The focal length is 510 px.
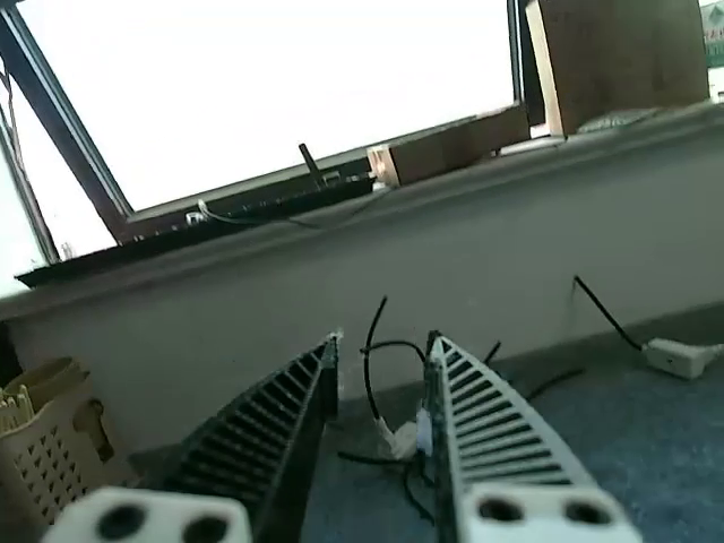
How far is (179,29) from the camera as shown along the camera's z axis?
34.95 inches

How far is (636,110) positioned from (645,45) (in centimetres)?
8.6

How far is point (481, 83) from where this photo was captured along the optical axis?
891 millimetres

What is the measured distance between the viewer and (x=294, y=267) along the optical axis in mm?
664

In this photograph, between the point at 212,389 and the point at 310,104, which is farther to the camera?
the point at 310,104

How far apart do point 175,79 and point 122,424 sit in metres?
0.587

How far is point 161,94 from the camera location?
36.08 inches

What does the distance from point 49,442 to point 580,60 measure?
0.818 m

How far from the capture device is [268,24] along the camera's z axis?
0.879 metres

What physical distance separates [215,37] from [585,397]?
2.653 ft

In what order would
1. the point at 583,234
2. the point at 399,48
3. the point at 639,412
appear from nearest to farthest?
the point at 639,412 → the point at 583,234 → the point at 399,48

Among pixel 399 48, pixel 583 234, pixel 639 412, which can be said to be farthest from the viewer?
pixel 399 48

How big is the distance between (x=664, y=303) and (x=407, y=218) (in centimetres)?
34.5

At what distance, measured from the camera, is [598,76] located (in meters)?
0.706

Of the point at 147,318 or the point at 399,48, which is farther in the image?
the point at 399,48

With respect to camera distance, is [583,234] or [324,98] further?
[324,98]

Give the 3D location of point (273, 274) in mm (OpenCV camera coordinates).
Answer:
(-118, 1, 666)

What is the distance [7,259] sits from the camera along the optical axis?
863 millimetres

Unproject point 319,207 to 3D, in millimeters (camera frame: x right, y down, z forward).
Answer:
(-55, -83, 643)

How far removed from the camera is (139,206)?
3.143ft

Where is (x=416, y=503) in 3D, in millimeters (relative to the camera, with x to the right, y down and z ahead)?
(51, 222, 495)

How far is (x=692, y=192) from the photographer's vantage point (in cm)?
63.2

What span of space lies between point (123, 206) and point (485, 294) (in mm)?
692
